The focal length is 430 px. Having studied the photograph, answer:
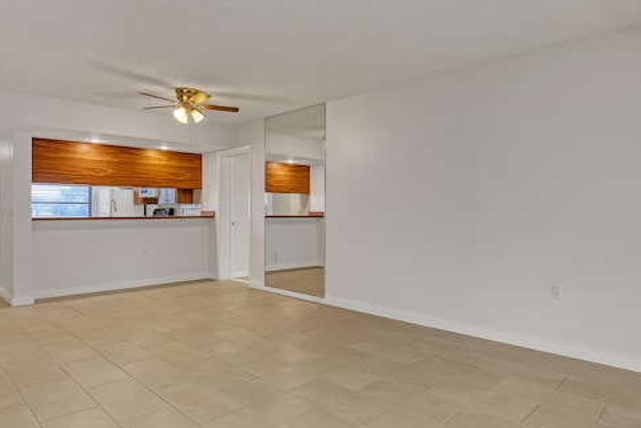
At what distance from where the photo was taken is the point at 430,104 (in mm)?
4425

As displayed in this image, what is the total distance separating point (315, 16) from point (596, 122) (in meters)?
2.33

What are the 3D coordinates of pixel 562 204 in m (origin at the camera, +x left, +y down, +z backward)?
(-2.01, -0.08, -3.55)

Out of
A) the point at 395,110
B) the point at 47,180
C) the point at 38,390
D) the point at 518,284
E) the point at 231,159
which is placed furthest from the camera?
the point at 231,159

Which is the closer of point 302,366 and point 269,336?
point 302,366

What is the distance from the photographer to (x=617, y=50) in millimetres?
3284

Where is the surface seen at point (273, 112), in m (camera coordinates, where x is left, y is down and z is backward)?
(0.67, -1.44, -6.10)

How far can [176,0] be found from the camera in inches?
112

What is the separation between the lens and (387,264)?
15.9 feet

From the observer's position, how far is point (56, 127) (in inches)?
211

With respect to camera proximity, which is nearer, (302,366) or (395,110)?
(302,366)

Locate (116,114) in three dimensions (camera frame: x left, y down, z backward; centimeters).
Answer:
(273, -135, -584)

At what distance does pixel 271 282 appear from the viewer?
6.35 metres

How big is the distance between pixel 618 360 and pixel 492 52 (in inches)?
106

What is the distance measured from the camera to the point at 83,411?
2.60 m

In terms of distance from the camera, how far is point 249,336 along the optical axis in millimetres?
4085

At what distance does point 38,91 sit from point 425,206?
4.58m

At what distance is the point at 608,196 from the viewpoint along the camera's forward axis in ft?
10.9

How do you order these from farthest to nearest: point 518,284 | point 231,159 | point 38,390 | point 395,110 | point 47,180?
point 231,159 > point 47,180 > point 395,110 > point 518,284 > point 38,390

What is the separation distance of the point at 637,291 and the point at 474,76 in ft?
7.43

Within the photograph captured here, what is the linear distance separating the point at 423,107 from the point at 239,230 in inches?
162

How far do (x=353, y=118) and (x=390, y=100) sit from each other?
568mm
